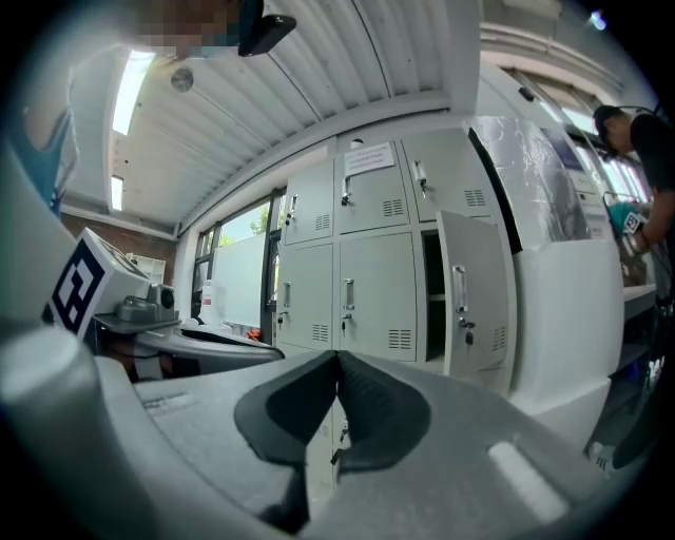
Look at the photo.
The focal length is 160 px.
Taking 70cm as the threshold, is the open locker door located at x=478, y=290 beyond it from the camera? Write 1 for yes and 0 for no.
0
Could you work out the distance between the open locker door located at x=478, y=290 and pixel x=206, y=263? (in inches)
It comes to 160.5in.
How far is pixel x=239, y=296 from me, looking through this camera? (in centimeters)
It's roughly 210.5cm from the lens.
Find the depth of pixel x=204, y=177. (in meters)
Roughly 1.920m from the viewpoint.
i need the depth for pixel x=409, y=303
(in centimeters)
46.7cm.
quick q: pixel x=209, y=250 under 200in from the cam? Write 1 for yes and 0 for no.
1
